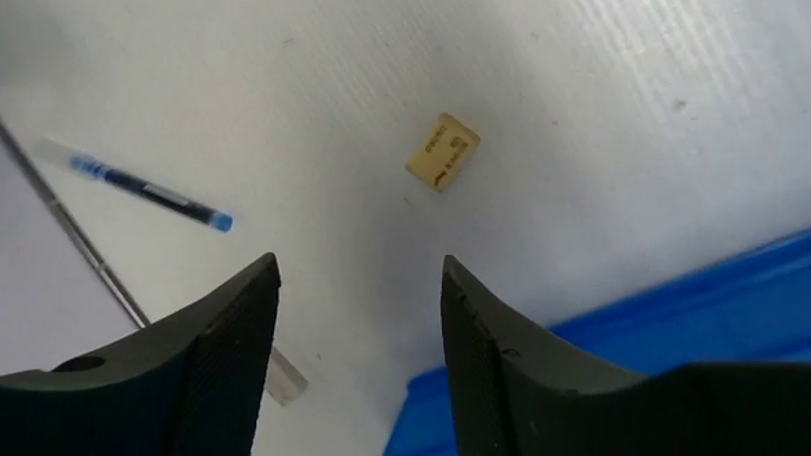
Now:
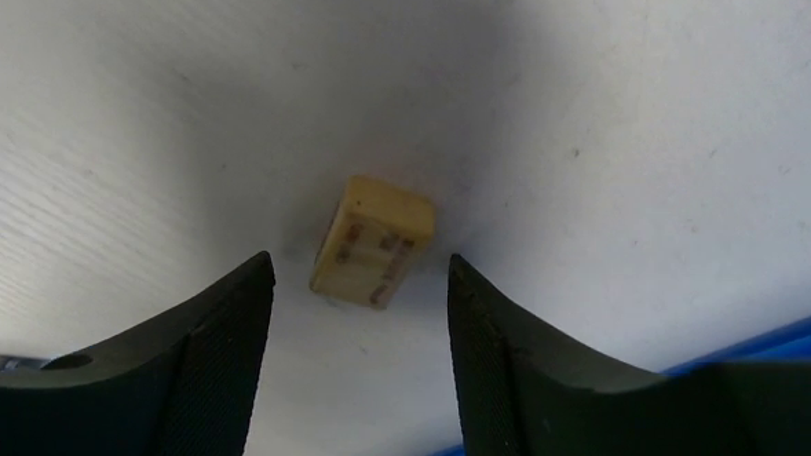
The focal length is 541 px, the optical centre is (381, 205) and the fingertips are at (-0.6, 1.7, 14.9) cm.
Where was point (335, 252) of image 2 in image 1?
[425, 145]
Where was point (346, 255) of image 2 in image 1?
[432, 146]
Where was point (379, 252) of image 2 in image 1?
[449, 148]
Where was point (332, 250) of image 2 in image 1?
[423, 145]
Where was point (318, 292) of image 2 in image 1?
[409, 170]
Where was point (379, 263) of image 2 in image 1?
[447, 154]
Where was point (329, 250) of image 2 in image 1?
[422, 145]
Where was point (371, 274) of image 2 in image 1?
[440, 162]
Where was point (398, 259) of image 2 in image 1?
[458, 154]
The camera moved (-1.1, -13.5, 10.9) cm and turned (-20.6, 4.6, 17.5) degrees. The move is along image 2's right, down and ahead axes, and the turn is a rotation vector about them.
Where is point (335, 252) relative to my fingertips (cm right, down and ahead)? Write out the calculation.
In image 1: (425, 145)
Lens distortion: small
Without the rotation = (425, 145) rotated by (20.6, -4.6, -17.5) degrees = (330, -72)
Shift in y = -72 − 252 = -324 px
Pixels from centre = -72 − 205 = -277 px
Depth = (focal length × move down − pixels from centre × move ahead) ÷ shift = (541 × (-13.5) − (-277) × 10.9) ÷ (-324) = (-7303.5 − (-3019.3)) ÷ (-324) = -4284.2 ÷ (-324) = 13.2 cm
Right of the camera = (x − centre x) × depth ÷ focal length = (335 − 381) × 13.2 ÷ 541 = -1.1 cm
Down from the camera = (y − centre y) × depth ÷ focal length = (252 − 205) × 13.2 ÷ 541 = 1.1 cm
Offset = (right, down, depth) − fingertips = (-1.1, 1.1, 13.2) − (-0.6, 1.7, 14.9) = (-0.5, -0.6, -1.7) cm
Between the fingers? maybe
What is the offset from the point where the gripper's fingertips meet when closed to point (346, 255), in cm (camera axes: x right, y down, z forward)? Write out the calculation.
In image 1: (432, 146)
Lens distortion: small
Without the rotation = (432, 146) rotated by (20.6, -4.6, -17.5) degrees = (338, -73)
Shift in y = -73 − 255 = -328 px
Pixels from centre = -73 − 205 = -278 px
Depth = (focal length × move down − pixels from centre × move ahead) ÷ shift = (541 × (-13.5) − (-278) × 10.9) ÷ (-328) = (-7303.5 − (-3030.2)) ÷ (-328) = -4273.3 ÷ (-328) = 13.0 cm
Right of the camera = (x − centre x) × depth ÷ focal length = (346 − 381) × 13.0 ÷ 541 = -0.8 cm
Down from the camera = (y − centre y) × depth ÷ focal length = (255 − 205) × 13.0 ÷ 541 = 1.2 cm
Offset = (right, down, depth) − fingertips = (-0.8, 1.2, 13.0) − (-0.6, 1.7, 14.9) = (-0.2, -0.5, -1.9) cm
Between the fingers? maybe
